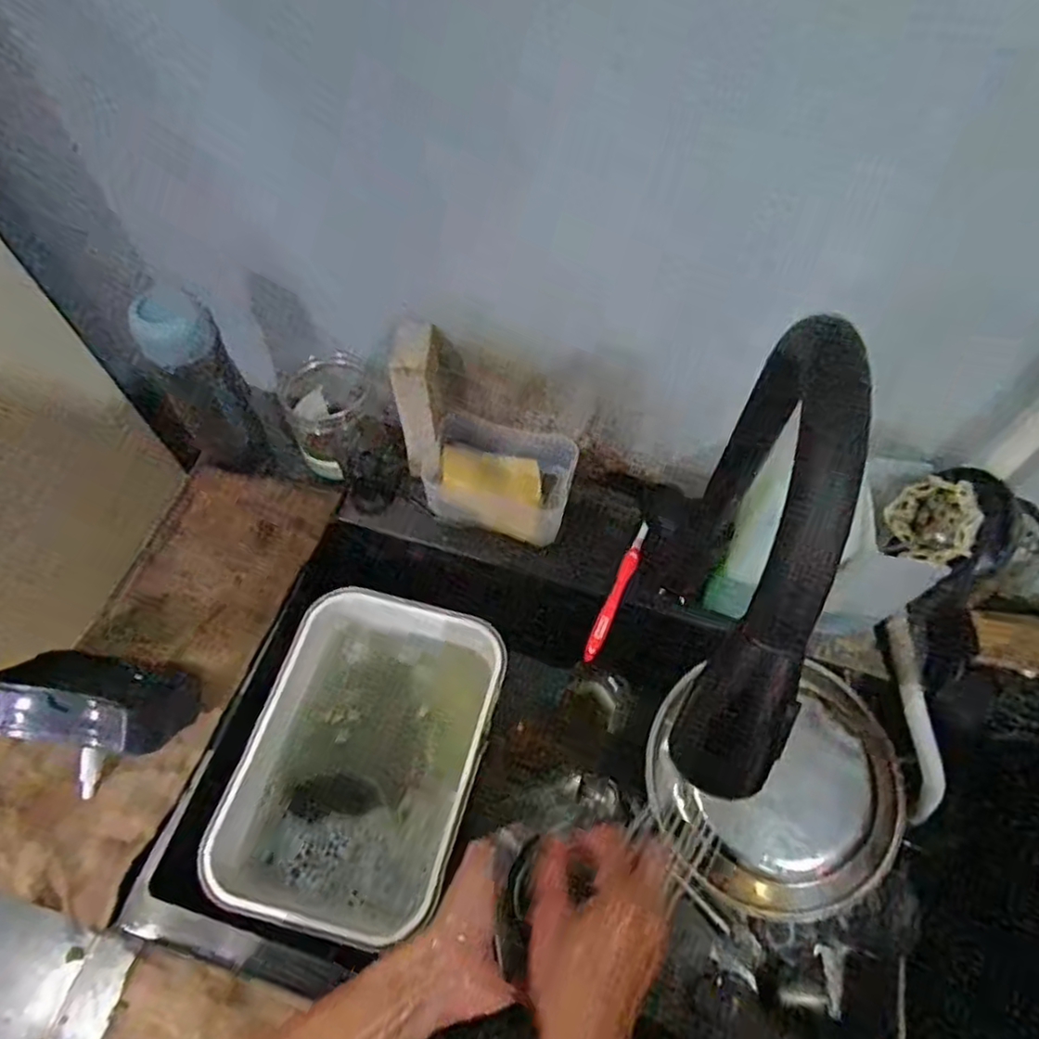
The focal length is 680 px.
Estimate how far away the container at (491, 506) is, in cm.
67.1
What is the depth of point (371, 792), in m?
0.584
